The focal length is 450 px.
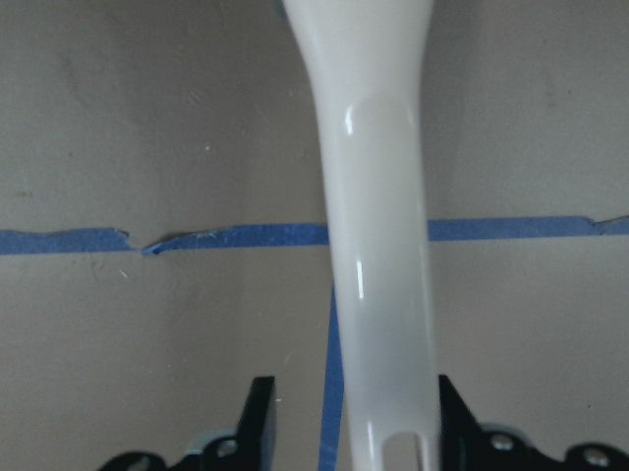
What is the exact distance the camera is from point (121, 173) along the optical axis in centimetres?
15.7

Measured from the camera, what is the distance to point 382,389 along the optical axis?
116mm

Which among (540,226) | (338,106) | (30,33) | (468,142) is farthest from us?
(540,226)

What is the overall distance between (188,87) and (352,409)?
0.364 ft

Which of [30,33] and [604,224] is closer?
[30,33]

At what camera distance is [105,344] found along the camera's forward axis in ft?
0.62

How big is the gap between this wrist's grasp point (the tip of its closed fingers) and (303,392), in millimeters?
65

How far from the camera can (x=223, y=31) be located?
141mm

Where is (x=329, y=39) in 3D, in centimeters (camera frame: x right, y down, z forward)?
(0.2, -4.3, 10.1)

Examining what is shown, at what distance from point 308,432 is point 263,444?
11.6 centimetres

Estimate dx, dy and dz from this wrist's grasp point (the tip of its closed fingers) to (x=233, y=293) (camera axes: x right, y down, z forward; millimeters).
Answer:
(-47, -35, 28)

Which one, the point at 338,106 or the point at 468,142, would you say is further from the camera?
the point at 468,142

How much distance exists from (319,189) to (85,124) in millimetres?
82

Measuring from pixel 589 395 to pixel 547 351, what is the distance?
0.164 ft

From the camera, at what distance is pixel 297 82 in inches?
5.97

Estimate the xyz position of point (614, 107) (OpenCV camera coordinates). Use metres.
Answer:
(0.112, -0.048, 0.172)

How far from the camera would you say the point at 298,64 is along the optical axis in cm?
14.9

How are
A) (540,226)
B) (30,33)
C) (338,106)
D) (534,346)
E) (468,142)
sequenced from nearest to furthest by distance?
(338,106) → (30,33) → (468,142) → (540,226) → (534,346)

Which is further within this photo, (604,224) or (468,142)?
(604,224)

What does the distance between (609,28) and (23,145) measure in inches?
8.01

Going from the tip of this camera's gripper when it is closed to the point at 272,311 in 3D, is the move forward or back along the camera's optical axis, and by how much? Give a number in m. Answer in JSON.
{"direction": "forward", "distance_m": 0.034}

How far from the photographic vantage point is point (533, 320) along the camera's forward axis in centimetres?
21.8

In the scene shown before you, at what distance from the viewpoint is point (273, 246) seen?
0.18 metres

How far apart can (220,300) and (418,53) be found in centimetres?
12.3

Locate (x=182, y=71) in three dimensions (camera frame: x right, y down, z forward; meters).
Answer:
(-0.044, -0.052, 0.145)

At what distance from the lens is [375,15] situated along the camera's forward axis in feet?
0.34

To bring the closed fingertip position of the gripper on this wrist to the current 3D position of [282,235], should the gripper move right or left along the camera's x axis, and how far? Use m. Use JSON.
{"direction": "left", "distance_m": 0.026}
